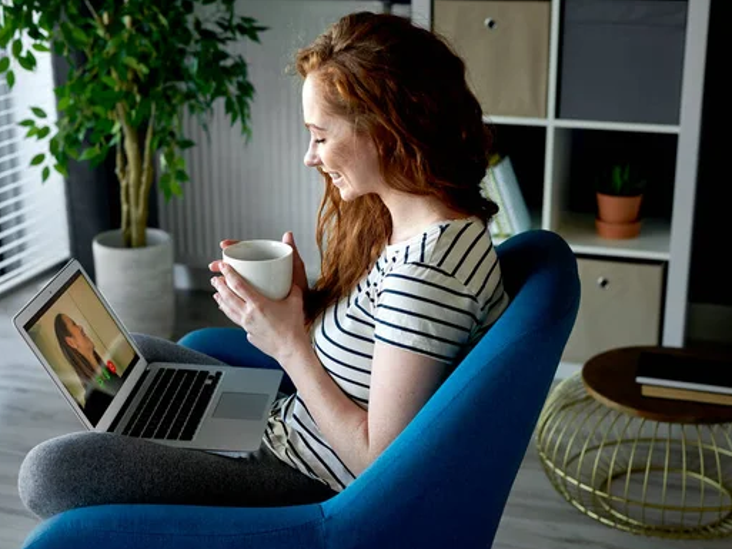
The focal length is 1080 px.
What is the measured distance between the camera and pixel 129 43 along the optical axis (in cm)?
301

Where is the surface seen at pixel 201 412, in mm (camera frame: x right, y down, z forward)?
(-264, 222, 1747)

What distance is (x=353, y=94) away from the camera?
1456 mm

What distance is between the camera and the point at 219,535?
54.0 inches

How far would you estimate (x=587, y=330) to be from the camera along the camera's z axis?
313 centimetres

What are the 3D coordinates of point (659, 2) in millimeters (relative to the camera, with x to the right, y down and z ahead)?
(769, -713, 2825)

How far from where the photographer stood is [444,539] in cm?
139

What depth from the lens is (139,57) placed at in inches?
124

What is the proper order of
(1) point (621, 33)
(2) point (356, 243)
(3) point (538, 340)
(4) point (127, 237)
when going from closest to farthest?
(3) point (538, 340) < (2) point (356, 243) < (1) point (621, 33) < (4) point (127, 237)

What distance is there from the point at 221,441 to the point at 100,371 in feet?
0.75

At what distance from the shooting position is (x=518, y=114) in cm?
304

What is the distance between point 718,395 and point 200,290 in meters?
2.21

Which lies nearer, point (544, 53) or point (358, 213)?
point (358, 213)

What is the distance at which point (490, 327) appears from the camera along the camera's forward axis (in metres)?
1.51

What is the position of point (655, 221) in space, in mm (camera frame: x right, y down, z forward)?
(895, -163, 3335)

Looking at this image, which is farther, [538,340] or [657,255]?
[657,255]

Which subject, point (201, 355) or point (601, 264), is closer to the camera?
point (201, 355)

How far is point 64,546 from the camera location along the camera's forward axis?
1405mm

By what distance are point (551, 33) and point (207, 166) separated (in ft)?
4.55

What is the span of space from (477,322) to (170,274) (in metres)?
2.21

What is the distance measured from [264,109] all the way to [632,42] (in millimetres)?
1311

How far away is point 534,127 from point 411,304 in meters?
2.13

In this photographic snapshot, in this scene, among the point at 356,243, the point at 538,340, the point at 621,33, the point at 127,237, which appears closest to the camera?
the point at 538,340
